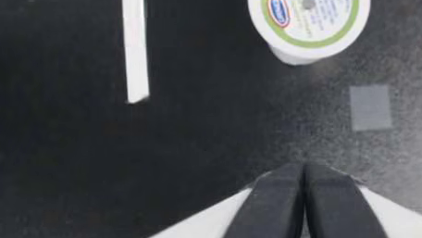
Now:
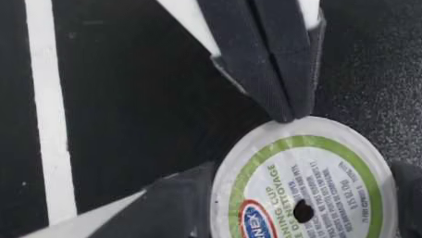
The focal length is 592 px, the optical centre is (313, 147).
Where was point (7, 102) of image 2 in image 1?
out of view
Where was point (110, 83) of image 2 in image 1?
out of view
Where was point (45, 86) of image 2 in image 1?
out of view
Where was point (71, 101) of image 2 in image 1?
out of view
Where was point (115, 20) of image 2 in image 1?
out of view
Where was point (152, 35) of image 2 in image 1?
out of view
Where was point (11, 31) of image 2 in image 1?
out of view
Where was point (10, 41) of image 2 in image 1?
out of view
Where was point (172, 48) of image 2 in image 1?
out of view
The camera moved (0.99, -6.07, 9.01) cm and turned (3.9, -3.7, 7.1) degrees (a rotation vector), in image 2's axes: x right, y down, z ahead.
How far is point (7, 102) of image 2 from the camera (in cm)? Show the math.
Same point in image 1: out of view, so can't triangulate
Depth by eye ≈ 19.0 cm
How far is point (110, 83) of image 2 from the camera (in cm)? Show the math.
Same point in image 1: out of view, so can't triangulate
Depth by eye ≈ 19.1 cm
